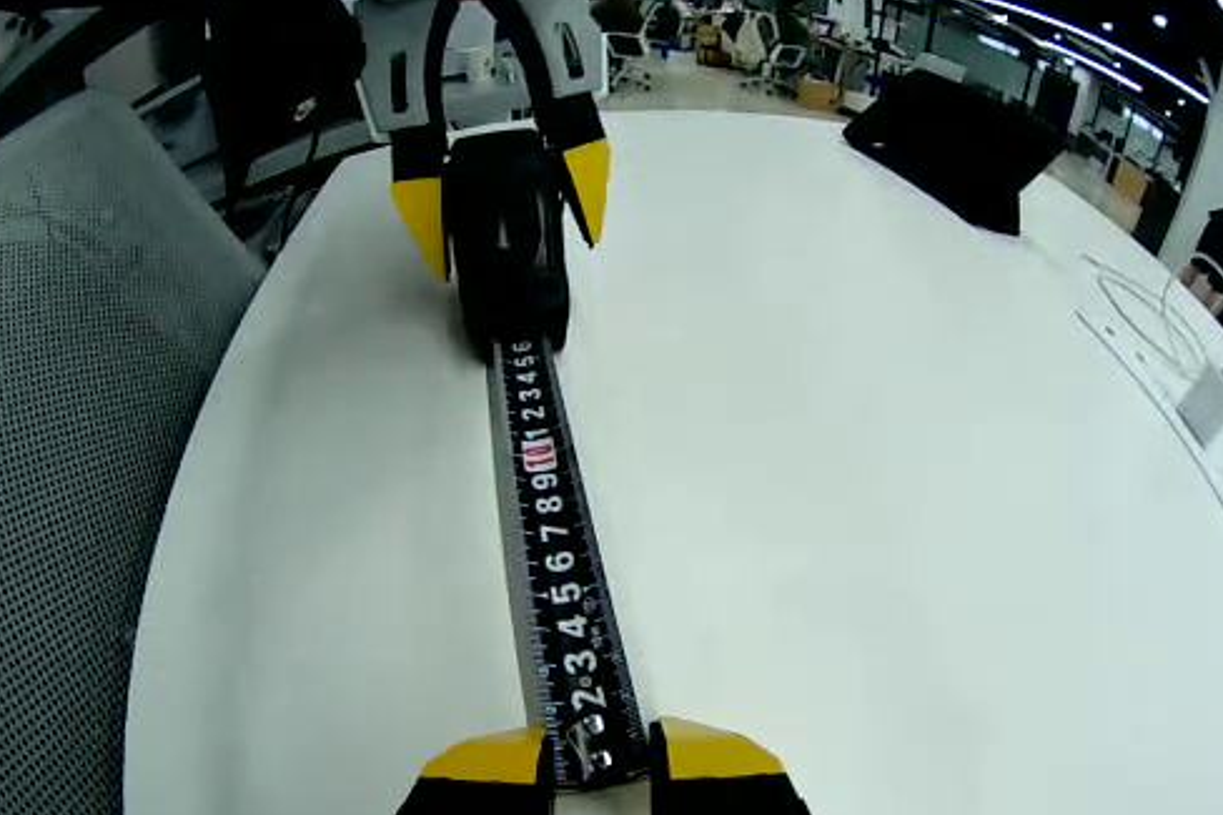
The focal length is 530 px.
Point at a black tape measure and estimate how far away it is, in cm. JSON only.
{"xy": [557, 578], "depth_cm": 14.7}
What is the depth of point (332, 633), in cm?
14.6
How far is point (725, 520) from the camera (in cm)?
16.8
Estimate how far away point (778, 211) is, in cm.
32.0
